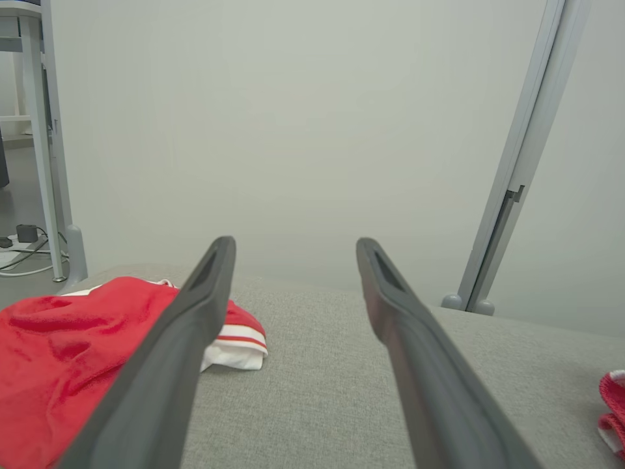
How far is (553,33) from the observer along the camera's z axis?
20.90 inches

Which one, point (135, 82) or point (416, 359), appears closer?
point (416, 359)

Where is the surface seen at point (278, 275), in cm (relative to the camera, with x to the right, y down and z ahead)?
(-7.8, 9.8, 76.1)

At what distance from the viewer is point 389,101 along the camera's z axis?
599mm

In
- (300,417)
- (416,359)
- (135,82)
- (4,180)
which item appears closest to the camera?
(416,359)

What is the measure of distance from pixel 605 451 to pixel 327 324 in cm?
25.5

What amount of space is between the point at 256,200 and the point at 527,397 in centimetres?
57.0

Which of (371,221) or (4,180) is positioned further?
(4,180)

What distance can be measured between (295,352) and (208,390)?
0.288 ft

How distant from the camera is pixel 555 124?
1.881 ft

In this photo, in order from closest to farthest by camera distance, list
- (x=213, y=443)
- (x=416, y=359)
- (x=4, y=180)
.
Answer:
(x=416, y=359) → (x=213, y=443) → (x=4, y=180)

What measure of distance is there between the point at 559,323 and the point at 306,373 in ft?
2.29

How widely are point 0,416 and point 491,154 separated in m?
0.74

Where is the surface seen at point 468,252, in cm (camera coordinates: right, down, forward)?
(33.1, 3.8, 68.1)

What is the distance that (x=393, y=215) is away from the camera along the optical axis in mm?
675

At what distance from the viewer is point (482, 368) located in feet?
1.05

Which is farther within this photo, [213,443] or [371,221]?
[371,221]

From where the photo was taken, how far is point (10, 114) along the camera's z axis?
244.7 cm

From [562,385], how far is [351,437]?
22.9 centimetres

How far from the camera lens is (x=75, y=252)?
0.82 meters

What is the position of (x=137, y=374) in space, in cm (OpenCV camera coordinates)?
(-3.4, 2.7, 6.0)

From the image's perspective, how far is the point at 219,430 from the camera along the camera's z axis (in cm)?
23.1

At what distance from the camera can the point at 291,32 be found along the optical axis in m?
0.58
